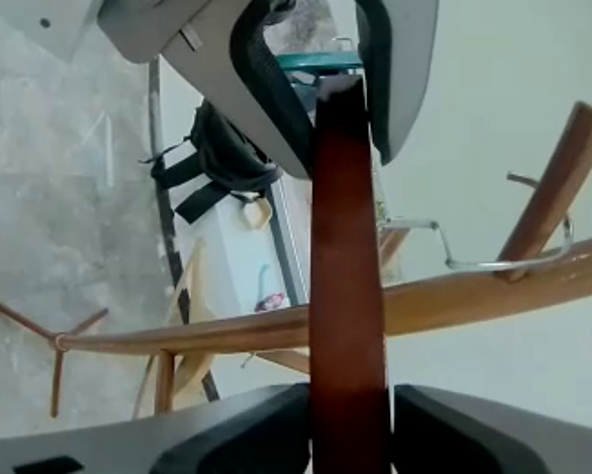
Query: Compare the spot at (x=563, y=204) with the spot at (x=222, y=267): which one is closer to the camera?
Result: spot at (x=563, y=204)
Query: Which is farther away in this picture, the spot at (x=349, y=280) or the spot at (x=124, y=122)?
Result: spot at (x=124, y=122)
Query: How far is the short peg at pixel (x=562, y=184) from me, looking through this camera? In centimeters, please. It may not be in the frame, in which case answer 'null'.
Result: 7.9
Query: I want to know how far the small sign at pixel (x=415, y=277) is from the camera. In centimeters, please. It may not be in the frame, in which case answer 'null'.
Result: null
